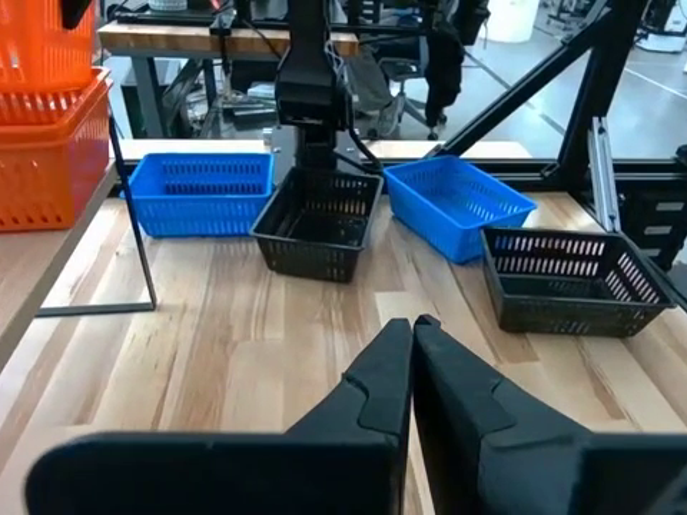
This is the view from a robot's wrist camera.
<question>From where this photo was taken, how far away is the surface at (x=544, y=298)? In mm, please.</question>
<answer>About 382 millimetres.</answer>
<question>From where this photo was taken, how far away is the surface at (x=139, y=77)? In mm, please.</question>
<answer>About 1667 millimetres.</answer>
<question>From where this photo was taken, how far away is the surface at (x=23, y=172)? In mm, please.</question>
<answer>About 257 millimetres.</answer>
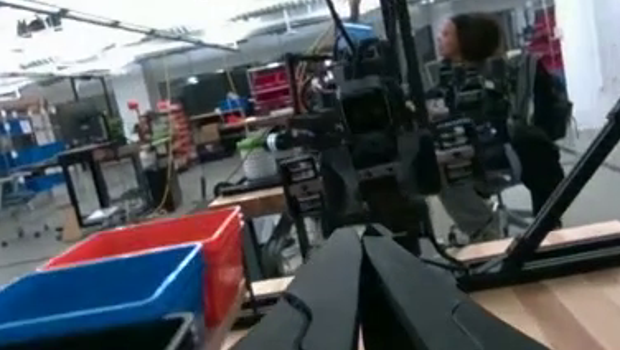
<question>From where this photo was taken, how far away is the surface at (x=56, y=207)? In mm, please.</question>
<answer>About 5793 millimetres.</answer>
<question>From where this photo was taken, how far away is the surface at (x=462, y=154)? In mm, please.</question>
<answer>About 490 millimetres.</answer>
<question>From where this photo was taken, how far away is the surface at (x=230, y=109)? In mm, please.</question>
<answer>About 5658 millimetres.</answer>
